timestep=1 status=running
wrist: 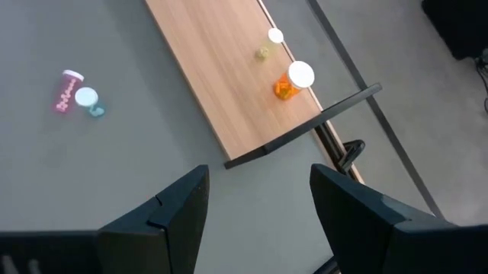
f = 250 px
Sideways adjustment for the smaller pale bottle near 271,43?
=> Right 34 mm
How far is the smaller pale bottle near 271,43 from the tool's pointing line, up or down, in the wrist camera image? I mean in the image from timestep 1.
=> Up 55 mm
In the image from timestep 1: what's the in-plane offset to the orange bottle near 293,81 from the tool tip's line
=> Right 66 mm, then up 0 mm
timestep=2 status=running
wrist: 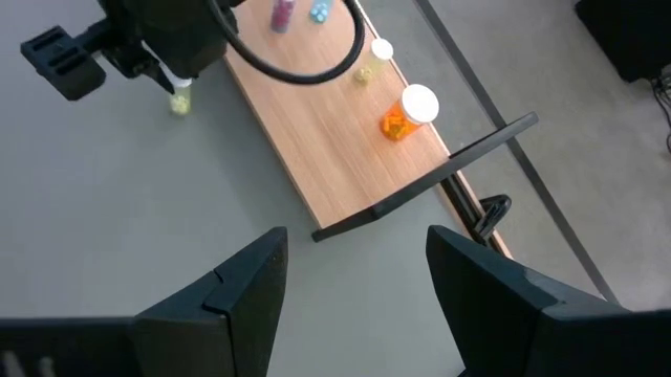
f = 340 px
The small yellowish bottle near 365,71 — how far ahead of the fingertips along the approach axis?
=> 340 mm
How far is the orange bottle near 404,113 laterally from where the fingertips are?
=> Right 68 mm
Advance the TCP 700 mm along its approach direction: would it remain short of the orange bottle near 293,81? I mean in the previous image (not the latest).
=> No
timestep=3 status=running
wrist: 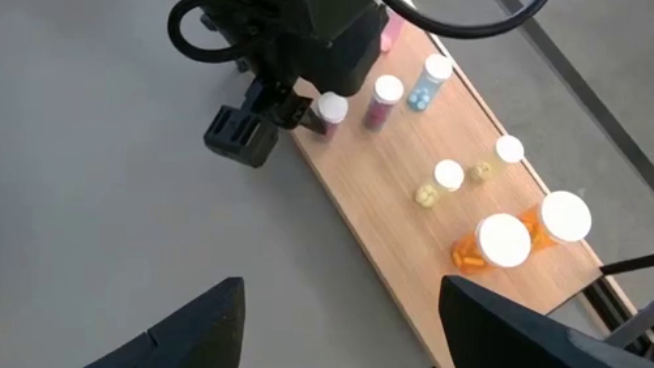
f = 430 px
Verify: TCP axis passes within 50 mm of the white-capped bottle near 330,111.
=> Yes
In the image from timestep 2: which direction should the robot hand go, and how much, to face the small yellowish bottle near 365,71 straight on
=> Right 30 mm, then up 42 mm
